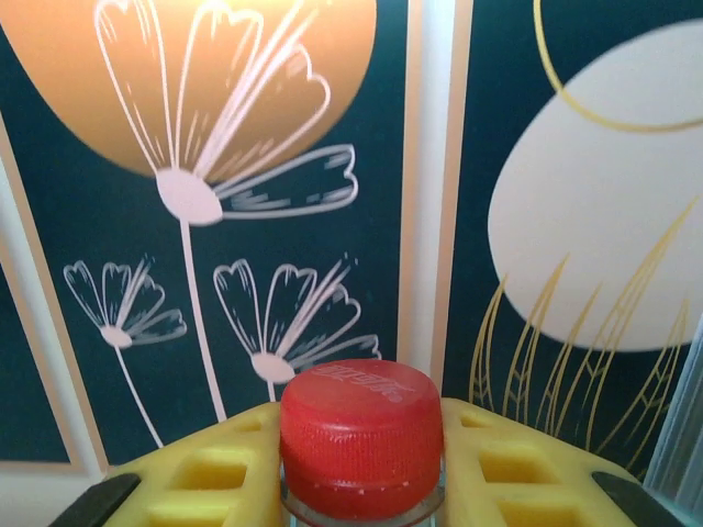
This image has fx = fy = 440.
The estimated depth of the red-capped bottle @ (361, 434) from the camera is 3 inches.
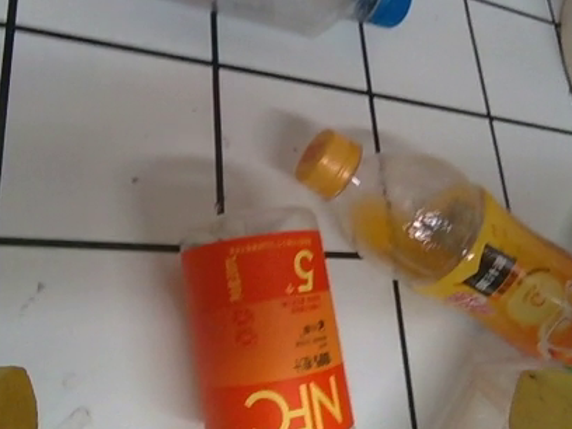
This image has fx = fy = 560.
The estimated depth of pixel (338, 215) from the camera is 11 inches.
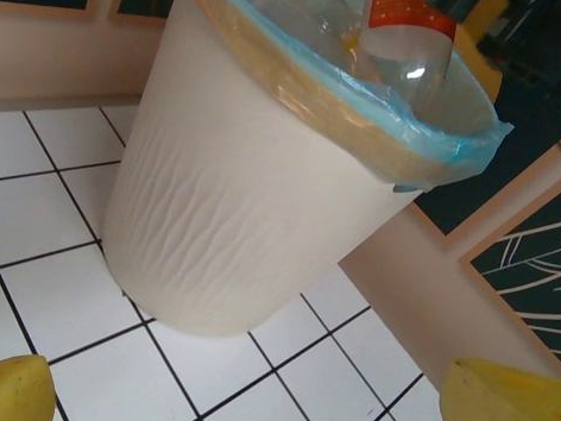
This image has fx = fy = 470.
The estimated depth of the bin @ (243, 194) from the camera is 13 inches.
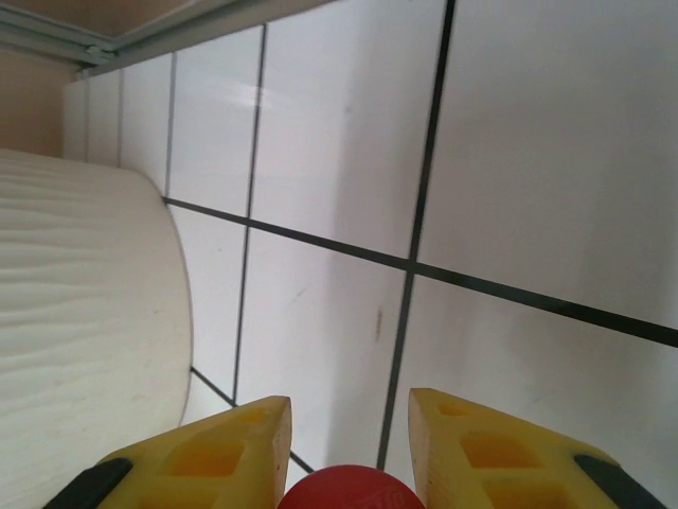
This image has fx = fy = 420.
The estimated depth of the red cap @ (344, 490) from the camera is 3 inches.
